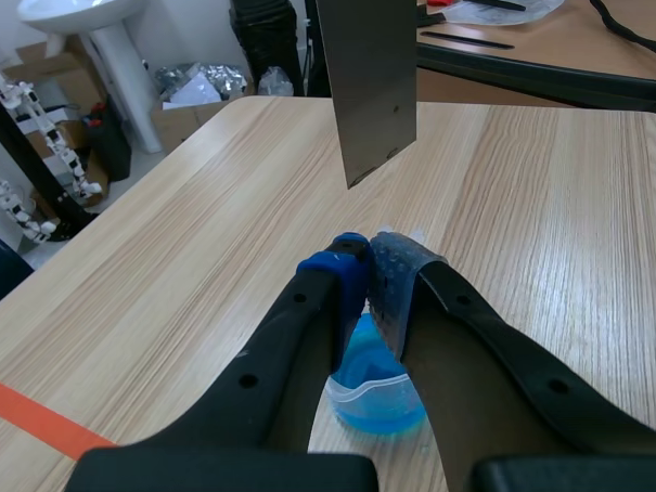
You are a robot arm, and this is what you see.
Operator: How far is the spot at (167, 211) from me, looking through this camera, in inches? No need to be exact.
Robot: 20in
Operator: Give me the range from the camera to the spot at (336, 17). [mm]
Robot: 137mm
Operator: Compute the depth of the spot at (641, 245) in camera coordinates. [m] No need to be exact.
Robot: 0.35m
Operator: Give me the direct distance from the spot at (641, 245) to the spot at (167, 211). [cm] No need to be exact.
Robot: 47cm
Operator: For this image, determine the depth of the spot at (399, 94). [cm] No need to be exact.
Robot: 18cm
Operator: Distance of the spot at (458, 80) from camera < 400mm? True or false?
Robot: false
